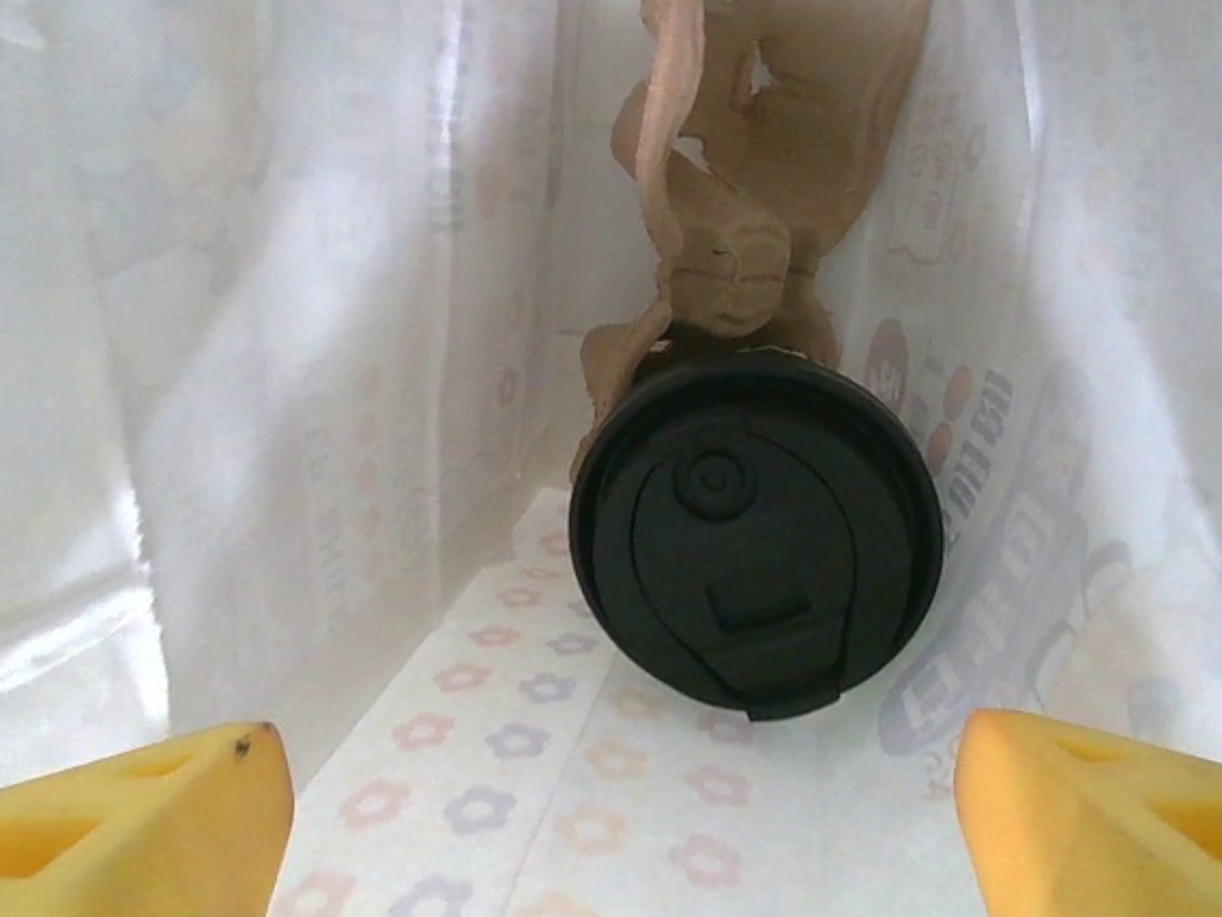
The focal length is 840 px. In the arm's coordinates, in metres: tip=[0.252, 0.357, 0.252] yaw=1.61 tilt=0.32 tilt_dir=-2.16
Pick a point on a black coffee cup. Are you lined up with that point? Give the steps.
Black coffee cup: at (757, 546)
Going straight down, the gripper lands at: (733, 497)
Gap right in the image ~ 0.005 m
Gap up in the image ~ -0.011 m
Image right, in the arm's axes = (cos(yaw), sin(yaw)) = (cos(1.61), sin(1.61)) = (-0.039, 0.999)
Image up, in the arm's axes = (-sin(yaw), cos(yaw)) = (-0.999, -0.039)
Move = gap right * image right + gap up * image up = 0.005 * (-0.039, 0.999) + (-0.011) * (-0.999, -0.039) = (0.011, 0.005) m
Target = tip + move = (0.252, 0.357) + (0.011, 0.005) = (0.263, 0.362) m
Length of the move = sqrt(0.011**2 + 0.005**2) = 0.012 m
Lined up (within 0.02 m)? 0.012 < 0.02, so yes
